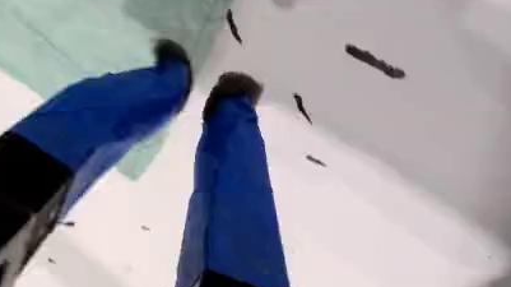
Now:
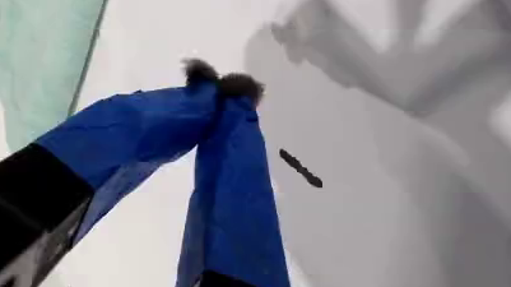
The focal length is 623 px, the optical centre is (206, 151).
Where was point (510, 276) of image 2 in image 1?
out of view
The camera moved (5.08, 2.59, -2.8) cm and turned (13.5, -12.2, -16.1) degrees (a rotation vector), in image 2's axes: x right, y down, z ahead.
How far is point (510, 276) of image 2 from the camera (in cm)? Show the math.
In image 1: out of view, so can't triangulate
Depth by eye ~ 15.0 cm
